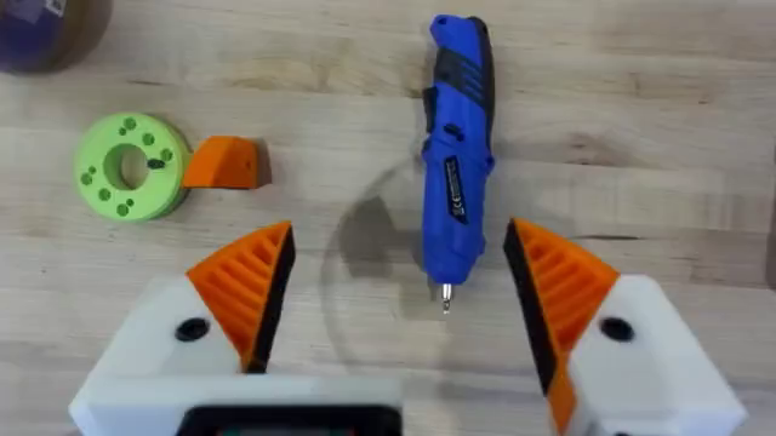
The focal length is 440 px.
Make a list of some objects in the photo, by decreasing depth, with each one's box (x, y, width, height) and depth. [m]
- green plastic ring: [75, 113, 115, 109]; 0.354 m
- blue electric screwdriver: [422, 15, 73, 299]; 0.327 m
- dark blue round container: [0, 0, 91, 71]; 0.323 m
- orange plastic part: [183, 136, 75, 53]; 0.300 m

